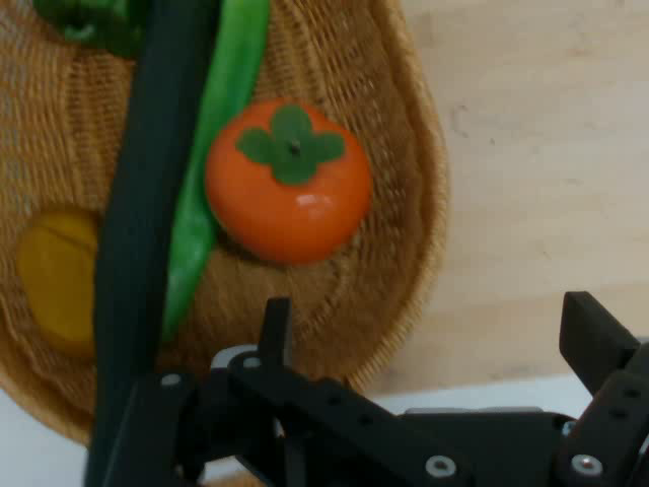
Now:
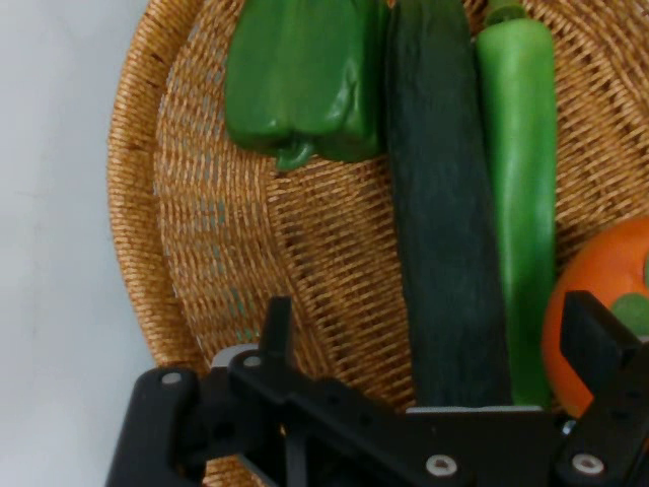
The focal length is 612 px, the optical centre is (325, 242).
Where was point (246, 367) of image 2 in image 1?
on the gripper
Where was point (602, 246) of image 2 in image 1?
[250, 109]
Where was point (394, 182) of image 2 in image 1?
[139, 56]
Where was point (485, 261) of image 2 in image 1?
[181, 110]
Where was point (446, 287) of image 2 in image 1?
[149, 119]
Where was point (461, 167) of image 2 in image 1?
[181, 51]
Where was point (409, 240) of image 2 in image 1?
[135, 90]
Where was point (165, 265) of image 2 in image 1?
out of view
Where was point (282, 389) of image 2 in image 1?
on the gripper
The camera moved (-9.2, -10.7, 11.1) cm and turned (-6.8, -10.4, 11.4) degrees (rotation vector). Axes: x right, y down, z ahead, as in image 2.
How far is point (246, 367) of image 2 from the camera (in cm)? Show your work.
Match in image 1: it moves with the camera, so can't triangulate
Depth ≈ 13.3 cm
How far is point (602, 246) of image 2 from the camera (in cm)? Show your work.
Match in image 1: (250, 109)
Lens distortion: small
With the camera's turn undone = (250, 109) rotated by (6.8, 10.4, -11.4) degrees = (328, 40)
Shift in x = 328 − 602 = -274 px
Pixels from centre = 328 − 325 = 3 px
Depth = (focal length × move right − pixels from centre × move ahead) ÷ shift = (612 × (-9.2) − 3 × 11.1) ÷ (-274) = (-5630.4 − 33.3) ÷ (-274) = -5663.7 ÷ (-274) = 20.7 cm
